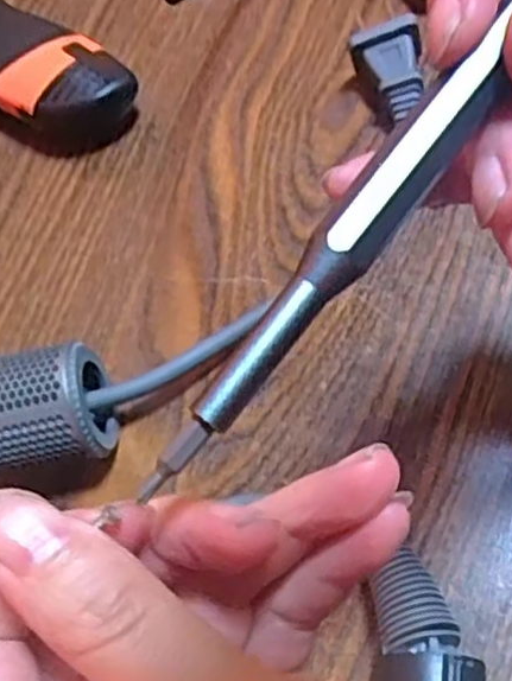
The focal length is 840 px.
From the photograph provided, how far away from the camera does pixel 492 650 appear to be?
23.5 centimetres

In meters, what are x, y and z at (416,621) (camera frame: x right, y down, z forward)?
(0.045, 0.080, 0.225)

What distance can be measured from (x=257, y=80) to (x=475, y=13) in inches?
8.76

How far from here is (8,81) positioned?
345mm

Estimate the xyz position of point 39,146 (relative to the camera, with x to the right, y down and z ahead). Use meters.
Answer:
(-0.081, -0.073, 0.360)

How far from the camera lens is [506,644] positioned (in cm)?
23.5

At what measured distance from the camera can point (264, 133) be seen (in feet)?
1.11

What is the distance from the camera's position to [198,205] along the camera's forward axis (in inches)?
13.03

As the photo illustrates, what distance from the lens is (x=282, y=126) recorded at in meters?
0.34

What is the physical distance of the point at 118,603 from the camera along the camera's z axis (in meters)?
0.12

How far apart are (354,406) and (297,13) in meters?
0.17

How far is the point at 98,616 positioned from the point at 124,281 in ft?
0.69

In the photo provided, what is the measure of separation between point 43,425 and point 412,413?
0.378 feet

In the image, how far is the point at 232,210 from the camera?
0.33m

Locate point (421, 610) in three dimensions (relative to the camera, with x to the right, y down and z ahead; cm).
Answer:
(4.7, 7.8, 22.7)

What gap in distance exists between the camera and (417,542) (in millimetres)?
255

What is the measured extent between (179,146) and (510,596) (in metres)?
0.21

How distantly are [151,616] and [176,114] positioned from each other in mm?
263
